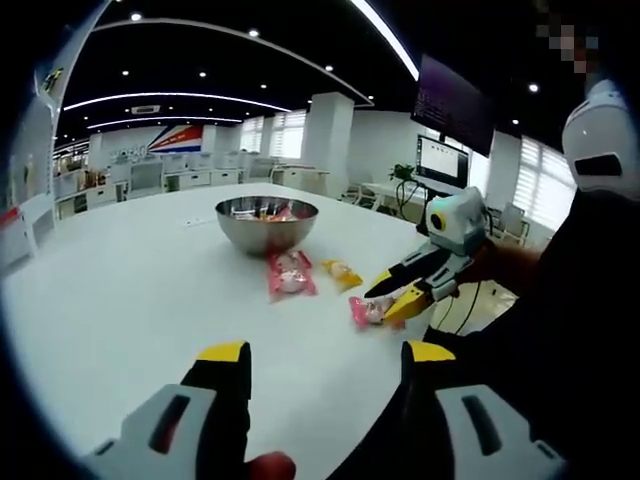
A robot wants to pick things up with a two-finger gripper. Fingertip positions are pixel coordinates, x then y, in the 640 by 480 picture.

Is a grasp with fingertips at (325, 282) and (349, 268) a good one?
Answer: Yes

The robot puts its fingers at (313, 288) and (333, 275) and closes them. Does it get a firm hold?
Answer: No

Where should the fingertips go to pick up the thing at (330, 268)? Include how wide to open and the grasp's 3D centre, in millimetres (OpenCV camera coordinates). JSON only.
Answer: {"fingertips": [[324, 281], [360, 272]], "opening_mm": 77, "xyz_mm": [29, 56, 353]}

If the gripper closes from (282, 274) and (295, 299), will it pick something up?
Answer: No

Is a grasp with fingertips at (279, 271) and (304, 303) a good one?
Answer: No

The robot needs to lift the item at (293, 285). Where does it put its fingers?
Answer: [[263, 288], [316, 281]]

